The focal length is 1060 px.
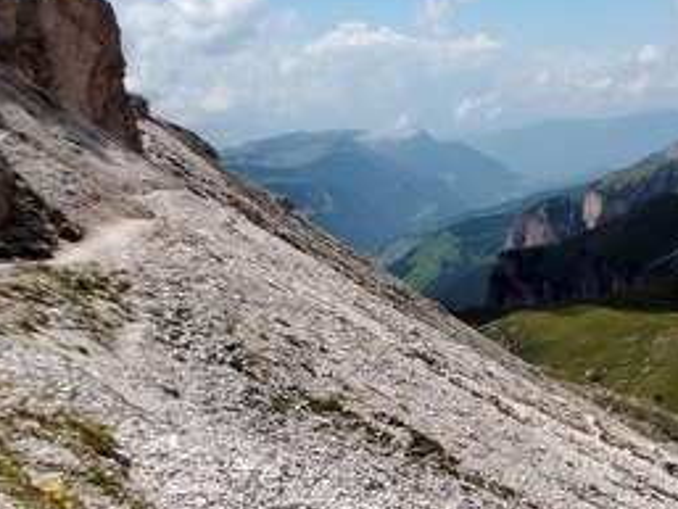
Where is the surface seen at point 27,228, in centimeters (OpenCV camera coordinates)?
(-1388, -113, 5124)

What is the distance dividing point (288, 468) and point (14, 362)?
28.5ft

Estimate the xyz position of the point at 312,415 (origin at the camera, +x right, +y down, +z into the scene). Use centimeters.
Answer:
(-96, 635, 4231)

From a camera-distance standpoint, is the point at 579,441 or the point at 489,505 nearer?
the point at 489,505

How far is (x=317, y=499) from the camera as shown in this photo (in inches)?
1252

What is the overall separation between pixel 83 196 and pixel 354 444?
2542 cm

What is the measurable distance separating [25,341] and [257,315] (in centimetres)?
1634

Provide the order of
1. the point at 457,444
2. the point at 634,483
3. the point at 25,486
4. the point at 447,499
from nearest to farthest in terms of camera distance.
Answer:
the point at 25,486
the point at 447,499
the point at 457,444
the point at 634,483

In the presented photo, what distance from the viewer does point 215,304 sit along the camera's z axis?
164ft

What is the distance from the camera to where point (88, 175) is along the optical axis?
63895 millimetres

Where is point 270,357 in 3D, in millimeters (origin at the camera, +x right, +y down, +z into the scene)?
(-2824, 4431, 46387)

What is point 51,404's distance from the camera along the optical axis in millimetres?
30303

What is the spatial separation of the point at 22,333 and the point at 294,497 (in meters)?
11.9

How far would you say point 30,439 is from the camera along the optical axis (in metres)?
27.2

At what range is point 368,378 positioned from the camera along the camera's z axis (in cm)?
5132

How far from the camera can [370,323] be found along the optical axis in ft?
215

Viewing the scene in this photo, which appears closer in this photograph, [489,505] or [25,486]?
[25,486]

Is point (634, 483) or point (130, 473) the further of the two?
point (634, 483)

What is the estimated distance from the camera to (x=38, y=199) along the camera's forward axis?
54.4 meters

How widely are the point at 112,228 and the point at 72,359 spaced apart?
21549 mm

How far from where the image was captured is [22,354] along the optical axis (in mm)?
34387

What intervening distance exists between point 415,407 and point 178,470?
22.4 m

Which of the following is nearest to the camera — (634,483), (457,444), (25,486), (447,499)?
(25,486)
